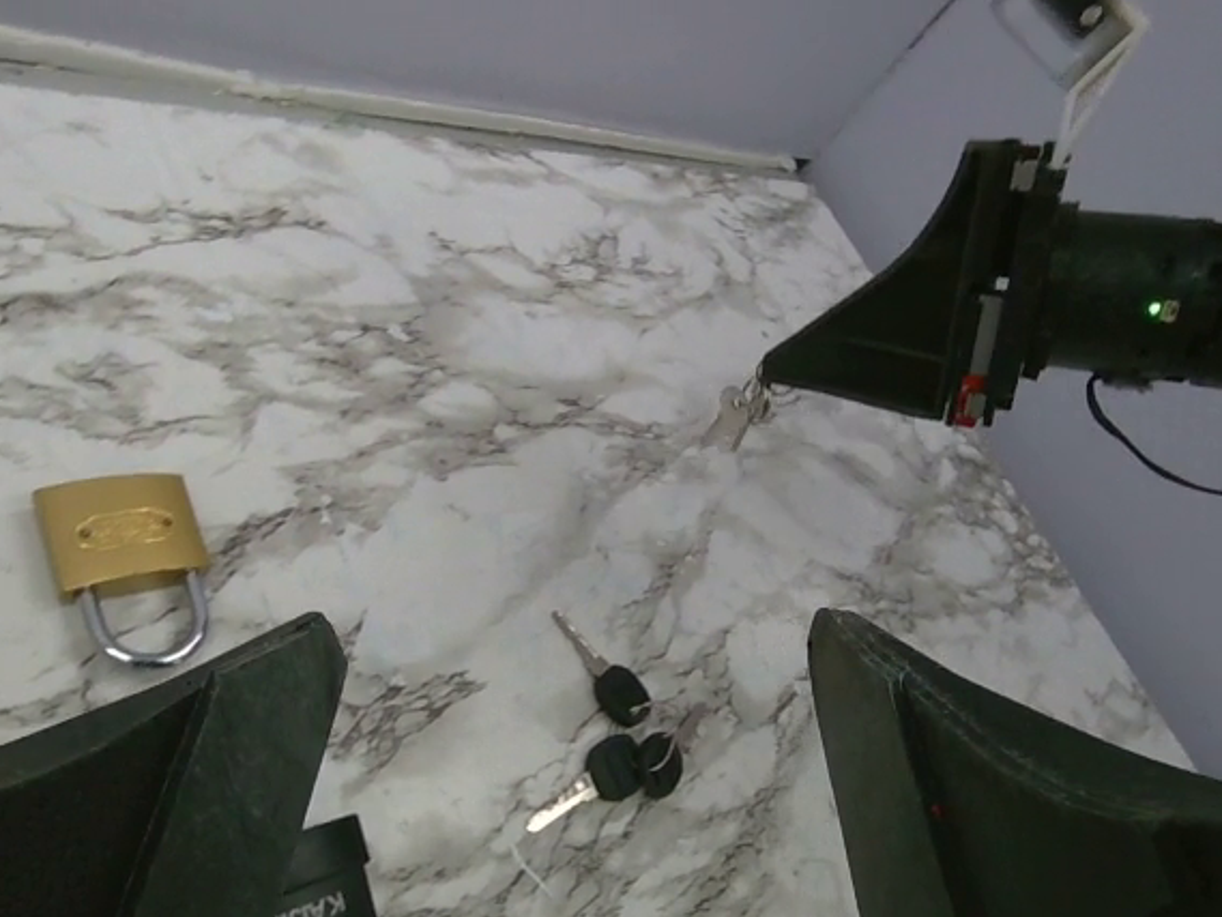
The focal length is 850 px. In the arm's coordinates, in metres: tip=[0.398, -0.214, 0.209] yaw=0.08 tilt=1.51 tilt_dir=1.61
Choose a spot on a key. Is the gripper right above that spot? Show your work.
Key: at (617, 686)
Going straight down, the gripper lands at: (286, 864)
Offset right in the picture ≈ 0.127 m
Offset up in the picture ≈ 0.092 m
Picture right, in the arm's axes = (cos(yaw), sin(yaw)) = (cos(0.08), sin(0.08)) = (0.997, 0.080)
Picture up, in the arm's axes = (-sin(yaw), cos(yaw)) = (-0.080, 0.997)
Move = offset right · picture right + offset up · picture up = 0.127 · (0.997, 0.080) + 0.092 · (-0.080, 0.997) = (0.119, 0.102) m
Goal = tip + move = (0.398, -0.214) + (0.119, 0.102) = (0.517, -0.112) m
Distance to move = √(0.119² + 0.102²) = 0.157 m
Lined up (within 0.02 m)? 0.157 ≥ 0.02, so no
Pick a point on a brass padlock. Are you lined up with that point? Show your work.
Brass padlock: at (117, 533)
Going straight down, the gripper lands at: (286, 864)
Offset right in the picture ≈ -0.083 m
Offset up in the picture ≈ 0.095 m
Picture right, in the arm's axes = (cos(yaw), sin(yaw)) = (cos(0.08), sin(0.08)) = (0.997, 0.080)
Picture up, in the arm's axes = (-sin(yaw), cos(yaw)) = (-0.080, 0.997)
Move = offset right · picture right + offset up · picture up = -0.083 · (0.997, 0.080) + 0.095 · (-0.080, 0.997) = (-0.090, 0.088) m
Goal = tip + move = (0.398, -0.214) + (-0.090, 0.088) = (0.308, -0.126) m
Distance to move = √((-0.090)² + 0.088²) = 0.126 m
Lined up (within 0.02 m)? 0.126 ≥ 0.02, so no
